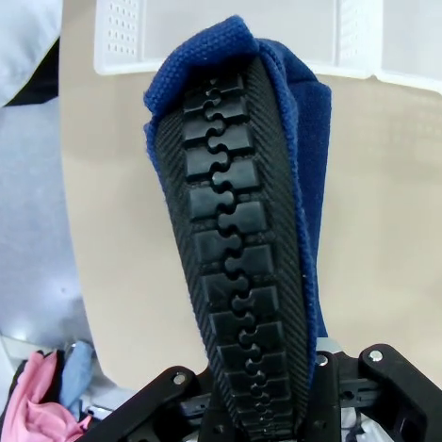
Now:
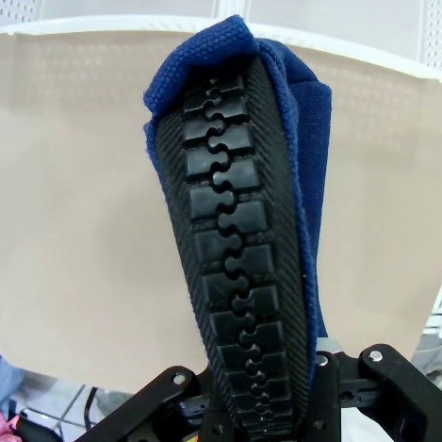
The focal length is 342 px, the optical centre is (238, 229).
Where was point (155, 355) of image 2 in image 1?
hidden
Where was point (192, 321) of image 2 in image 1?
hidden
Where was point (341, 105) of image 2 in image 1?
out of view
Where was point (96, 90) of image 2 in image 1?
hidden
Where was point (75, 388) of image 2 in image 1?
hidden
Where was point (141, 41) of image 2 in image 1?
hidden
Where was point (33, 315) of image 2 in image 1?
[152, 342]
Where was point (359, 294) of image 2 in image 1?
out of view
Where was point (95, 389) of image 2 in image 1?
hidden
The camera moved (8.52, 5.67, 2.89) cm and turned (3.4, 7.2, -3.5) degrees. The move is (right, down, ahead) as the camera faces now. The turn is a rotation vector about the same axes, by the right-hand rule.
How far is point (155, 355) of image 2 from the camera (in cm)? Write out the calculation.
Match in image 1: hidden, so can't triangulate
Depth ≈ 39.4 cm
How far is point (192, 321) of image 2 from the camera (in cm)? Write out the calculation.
Match in image 1: hidden, so can't triangulate
Depth ≈ 38.1 cm
